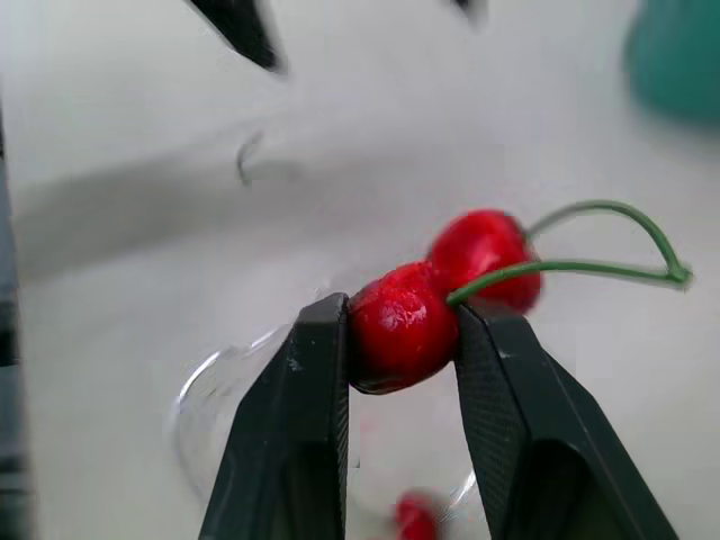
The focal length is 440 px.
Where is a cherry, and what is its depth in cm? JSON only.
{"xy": [403, 325], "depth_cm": 8.2}
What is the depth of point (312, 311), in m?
0.087
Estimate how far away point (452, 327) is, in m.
0.086
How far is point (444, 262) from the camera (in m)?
0.097
